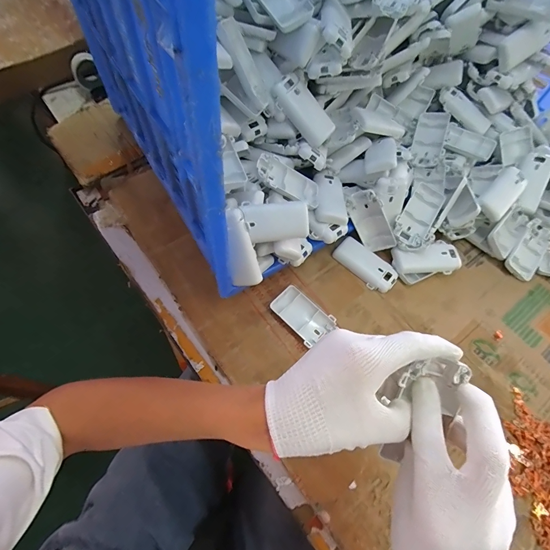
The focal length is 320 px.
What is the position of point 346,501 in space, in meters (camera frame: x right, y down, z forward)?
(0.077, 0.243, 0.347)

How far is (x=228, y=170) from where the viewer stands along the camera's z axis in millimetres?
401

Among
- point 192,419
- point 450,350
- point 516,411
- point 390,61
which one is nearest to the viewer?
point 450,350

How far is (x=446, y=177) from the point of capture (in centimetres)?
49.7

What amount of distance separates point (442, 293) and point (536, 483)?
23.2 centimetres

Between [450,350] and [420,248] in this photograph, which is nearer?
[450,350]

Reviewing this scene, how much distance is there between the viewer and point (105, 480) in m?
0.460

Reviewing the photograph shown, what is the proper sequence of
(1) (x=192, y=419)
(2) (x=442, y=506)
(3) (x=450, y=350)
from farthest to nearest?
(1) (x=192, y=419), (3) (x=450, y=350), (2) (x=442, y=506)

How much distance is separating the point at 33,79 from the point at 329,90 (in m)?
0.654

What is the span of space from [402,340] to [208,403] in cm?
15.7

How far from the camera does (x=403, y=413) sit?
0.763ft

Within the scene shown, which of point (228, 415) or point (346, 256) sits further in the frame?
point (346, 256)

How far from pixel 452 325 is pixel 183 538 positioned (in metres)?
0.431

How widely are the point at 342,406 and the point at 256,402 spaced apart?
0.206 ft

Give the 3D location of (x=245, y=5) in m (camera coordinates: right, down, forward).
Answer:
(-0.033, -0.308, 0.370)

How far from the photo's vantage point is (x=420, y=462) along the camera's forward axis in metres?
0.217

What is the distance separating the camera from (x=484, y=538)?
190 mm

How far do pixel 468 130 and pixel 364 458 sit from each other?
0.504 meters

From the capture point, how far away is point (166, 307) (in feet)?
1.457

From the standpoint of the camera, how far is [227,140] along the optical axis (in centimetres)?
39.4

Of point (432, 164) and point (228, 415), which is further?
point (432, 164)

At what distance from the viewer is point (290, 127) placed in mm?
438

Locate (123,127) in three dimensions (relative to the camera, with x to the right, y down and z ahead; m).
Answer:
(-0.266, -0.258, 0.568)
